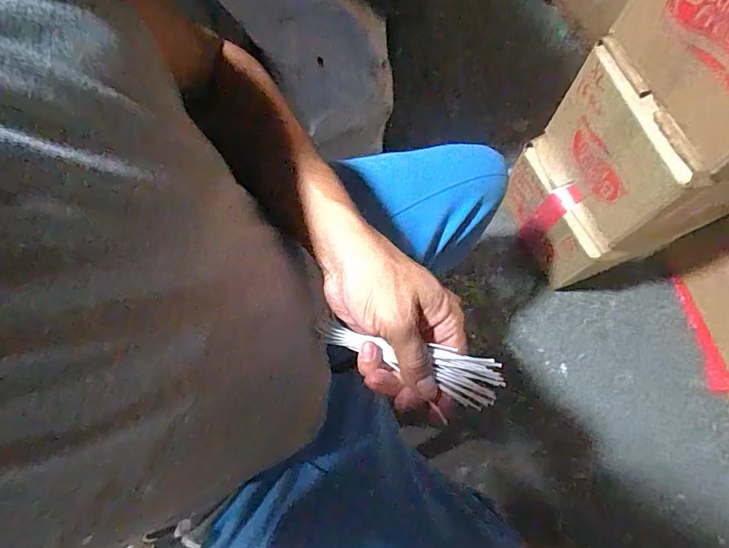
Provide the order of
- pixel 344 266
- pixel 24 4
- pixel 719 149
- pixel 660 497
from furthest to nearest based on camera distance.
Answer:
pixel 660 497, pixel 719 149, pixel 344 266, pixel 24 4

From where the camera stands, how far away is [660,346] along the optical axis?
3.388 feet

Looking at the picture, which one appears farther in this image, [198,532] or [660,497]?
[660,497]

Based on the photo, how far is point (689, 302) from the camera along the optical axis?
104.9 cm

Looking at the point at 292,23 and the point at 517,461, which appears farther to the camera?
the point at 517,461

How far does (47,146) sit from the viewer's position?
193 mm

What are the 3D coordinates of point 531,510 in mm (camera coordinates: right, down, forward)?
(319, 454, 927)

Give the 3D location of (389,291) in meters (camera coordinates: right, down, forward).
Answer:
(0.017, 0.012, 0.320)

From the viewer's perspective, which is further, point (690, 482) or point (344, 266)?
point (690, 482)

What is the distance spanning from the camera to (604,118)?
29.42 inches

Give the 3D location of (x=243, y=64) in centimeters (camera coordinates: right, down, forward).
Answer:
(-10.3, -17.8, 40.8)

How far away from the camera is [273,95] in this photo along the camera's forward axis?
1.326ft

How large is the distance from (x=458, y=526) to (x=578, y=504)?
1.807 feet

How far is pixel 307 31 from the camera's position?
65.8 centimetres

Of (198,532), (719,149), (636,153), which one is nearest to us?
(198,532)

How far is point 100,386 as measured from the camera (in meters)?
0.213

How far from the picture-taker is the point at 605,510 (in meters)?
0.930

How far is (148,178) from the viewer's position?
0.235 meters

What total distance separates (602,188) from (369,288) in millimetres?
634

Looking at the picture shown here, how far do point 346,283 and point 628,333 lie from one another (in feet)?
3.047

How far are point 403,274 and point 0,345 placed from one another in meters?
0.221

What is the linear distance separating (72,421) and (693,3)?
0.718 m

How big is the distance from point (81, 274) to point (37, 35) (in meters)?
0.099
